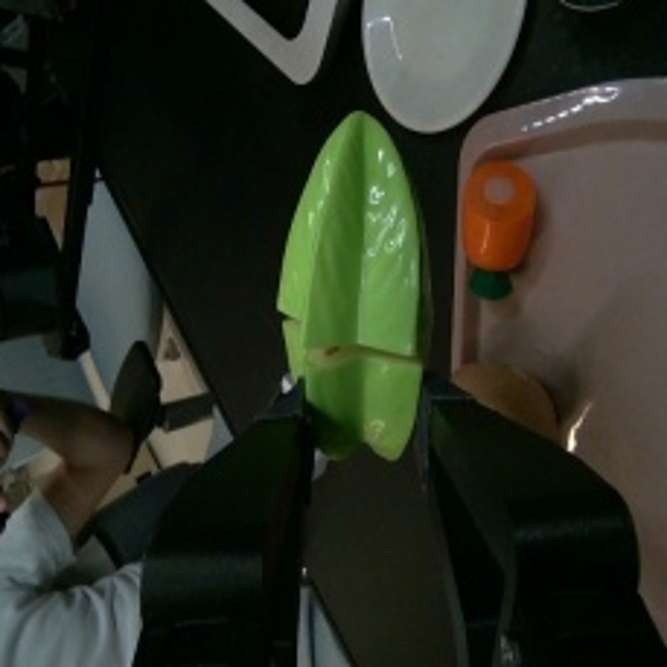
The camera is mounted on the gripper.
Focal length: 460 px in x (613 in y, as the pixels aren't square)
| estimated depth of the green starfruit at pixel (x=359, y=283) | 12 centimetres. |
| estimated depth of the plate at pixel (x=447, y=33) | 24 centimetres. |
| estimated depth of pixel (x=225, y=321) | 43 centimetres. |
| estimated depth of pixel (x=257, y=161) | 37 centimetres. |
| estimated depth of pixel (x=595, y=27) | 20 centimetres. |
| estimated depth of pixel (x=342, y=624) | 37 centimetres. |
